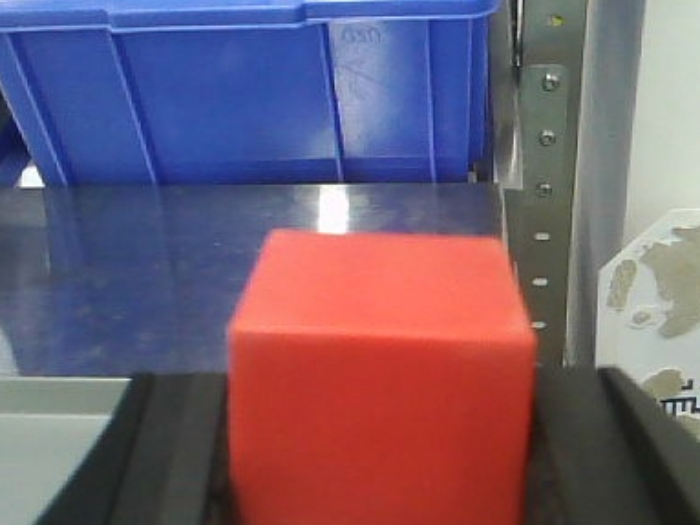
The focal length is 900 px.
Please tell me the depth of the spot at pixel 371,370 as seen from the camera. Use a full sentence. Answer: The camera's distance to the spot at pixel 371,370 comes out to 96mm.
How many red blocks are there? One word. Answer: One
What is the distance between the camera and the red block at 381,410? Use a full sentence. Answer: The range from the camera to the red block at 381,410 is 98mm.
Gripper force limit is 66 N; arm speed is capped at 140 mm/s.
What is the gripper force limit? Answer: The gripper force limit is 66 N.
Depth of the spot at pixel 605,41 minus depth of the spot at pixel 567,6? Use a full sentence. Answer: Relative to the camera, the spot at pixel 605,41 is deeper than the spot at pixel 567,6 by 192mm.
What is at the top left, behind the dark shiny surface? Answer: A blue plastic bin
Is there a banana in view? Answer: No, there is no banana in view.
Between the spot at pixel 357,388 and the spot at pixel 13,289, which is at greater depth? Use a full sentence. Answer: Of the spot at pixel 357,388 and the spot at pixel 13,289, the more remote from the camera is the spot at pixel 13,289.
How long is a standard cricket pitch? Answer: 22 yards, about 20 metres
